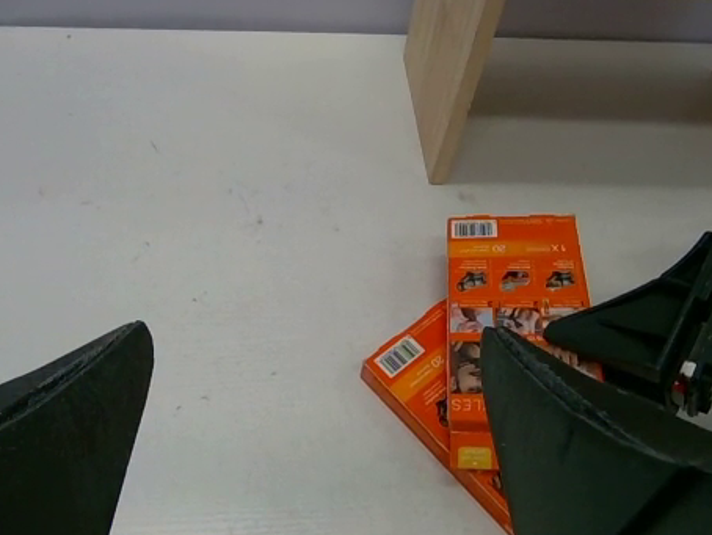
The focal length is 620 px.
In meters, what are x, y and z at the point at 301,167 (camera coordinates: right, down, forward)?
(-0.051, -0.094, 0.577)

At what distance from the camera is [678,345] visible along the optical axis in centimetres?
36.4

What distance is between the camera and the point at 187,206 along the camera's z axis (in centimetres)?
53.3

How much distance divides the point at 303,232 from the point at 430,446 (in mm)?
210

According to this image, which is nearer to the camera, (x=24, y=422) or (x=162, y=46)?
(x=24, y=422)

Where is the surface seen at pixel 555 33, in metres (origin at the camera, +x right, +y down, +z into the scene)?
(0.241, -0.283, 0.748)

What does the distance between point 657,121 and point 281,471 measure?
55.1cm

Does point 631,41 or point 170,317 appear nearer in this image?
point 170,317

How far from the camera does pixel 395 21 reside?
708mm

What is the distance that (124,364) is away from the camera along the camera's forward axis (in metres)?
0.13

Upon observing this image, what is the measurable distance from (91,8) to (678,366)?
2.113 ft

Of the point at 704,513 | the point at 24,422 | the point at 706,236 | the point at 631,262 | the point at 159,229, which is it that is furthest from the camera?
the point at 631,262

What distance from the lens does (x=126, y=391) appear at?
0.424 feet

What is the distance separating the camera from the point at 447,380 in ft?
1.42

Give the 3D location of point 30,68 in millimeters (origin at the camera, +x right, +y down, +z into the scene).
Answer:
(-332, -203, 614)

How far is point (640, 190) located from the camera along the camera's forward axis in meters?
0.61

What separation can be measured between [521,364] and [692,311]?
0.976ft

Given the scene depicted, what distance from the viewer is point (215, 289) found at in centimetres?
48.8

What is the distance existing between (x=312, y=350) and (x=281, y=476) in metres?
0.10

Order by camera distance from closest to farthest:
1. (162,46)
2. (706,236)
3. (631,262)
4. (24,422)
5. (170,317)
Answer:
(24,422) < (706,236) < (170,317) < (631,262) < (162,46)

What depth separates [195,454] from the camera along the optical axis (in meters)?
0.41

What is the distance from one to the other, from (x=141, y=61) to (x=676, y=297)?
1.795 ft

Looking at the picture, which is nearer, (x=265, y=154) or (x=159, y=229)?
(x=159, y=229)
